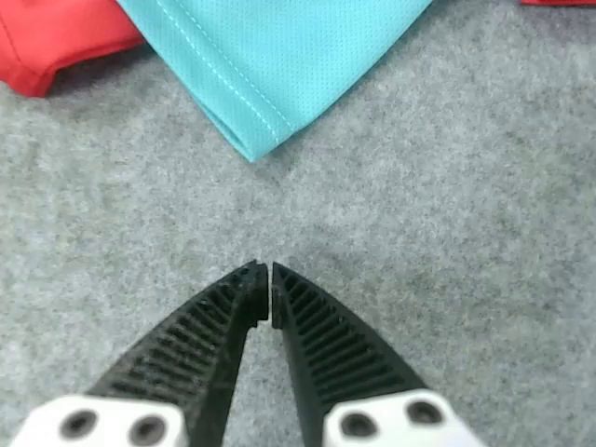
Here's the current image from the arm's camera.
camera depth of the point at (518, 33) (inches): 5.5
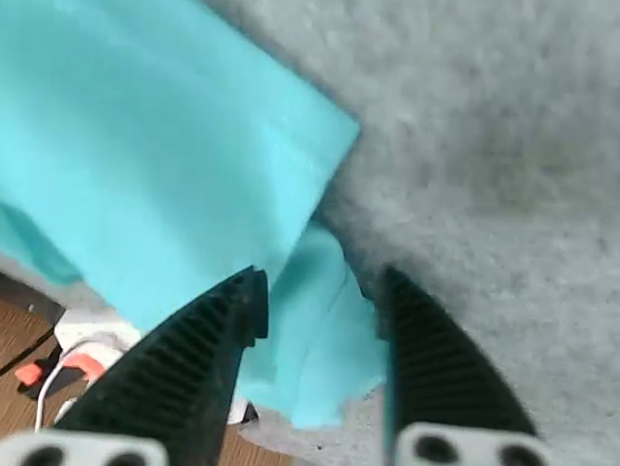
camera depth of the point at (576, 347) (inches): 7.1
